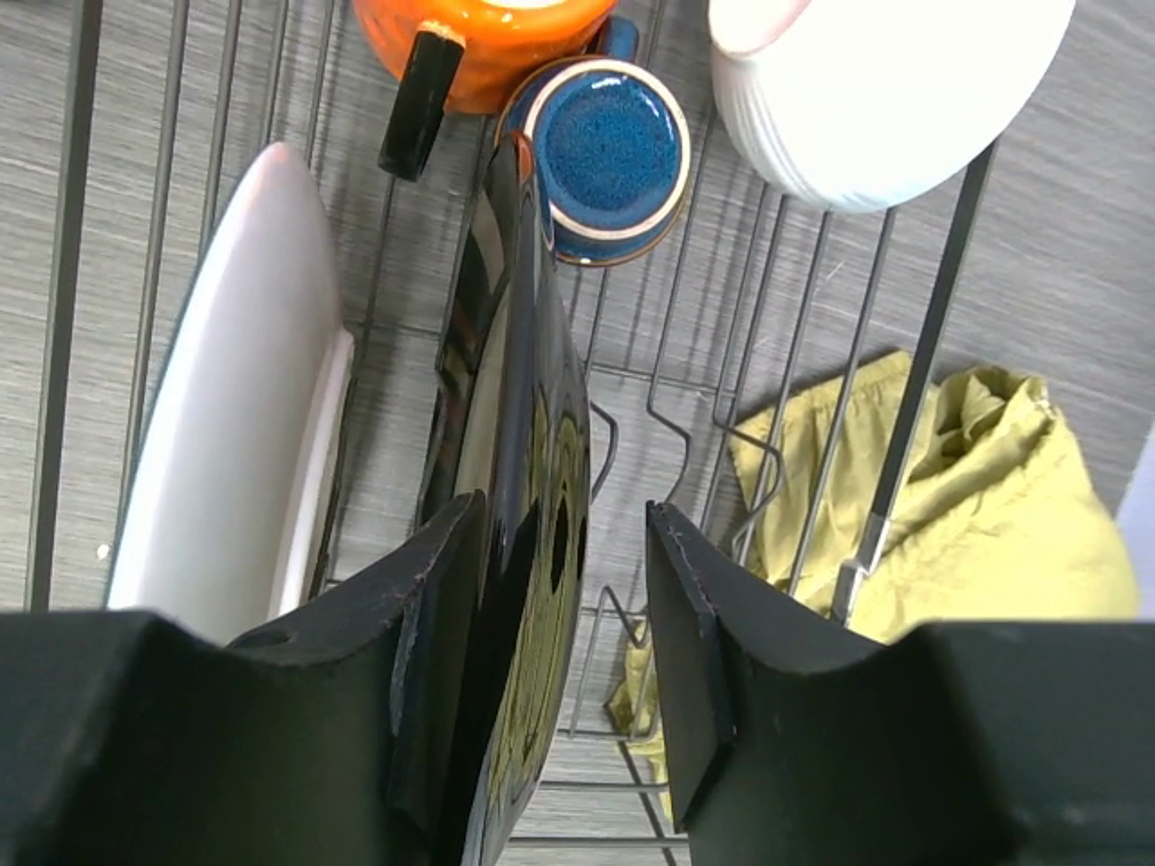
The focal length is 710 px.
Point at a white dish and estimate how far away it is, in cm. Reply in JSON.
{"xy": [856, 103], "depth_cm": 21.3}
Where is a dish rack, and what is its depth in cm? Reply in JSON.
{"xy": [695, 332], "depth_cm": 32.6}
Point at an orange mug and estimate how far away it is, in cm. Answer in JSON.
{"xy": [459, 55], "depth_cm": 19.7}
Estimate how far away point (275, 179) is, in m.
0.15
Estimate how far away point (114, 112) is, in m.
0.26
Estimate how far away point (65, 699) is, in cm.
3.2
